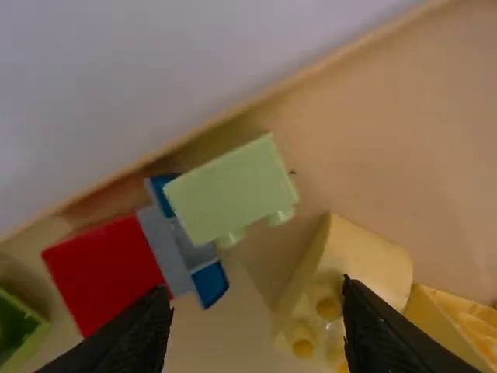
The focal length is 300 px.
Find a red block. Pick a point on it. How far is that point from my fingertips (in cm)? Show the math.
Where the fingertips would meet: pixel (256, 299), depth ≈ 9.5 cm
Red block: pixel (102, 270), depth ≈ 9.7 cm
Ahead = object depth - fingertip depth = 9.7 - 9.5 = 0.2 cm
Right of the fingertips ≈ -5.0 cm
Down from the fingertips ≈ -0.9 cm
Straight-line distance = √(ahead² + right² + down²) = √(0.2² + (-5.0)² + (-0.9)²) = 5.1 cm
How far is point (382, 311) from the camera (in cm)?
7.2
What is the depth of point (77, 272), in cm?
9.7
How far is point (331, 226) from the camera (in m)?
0.105
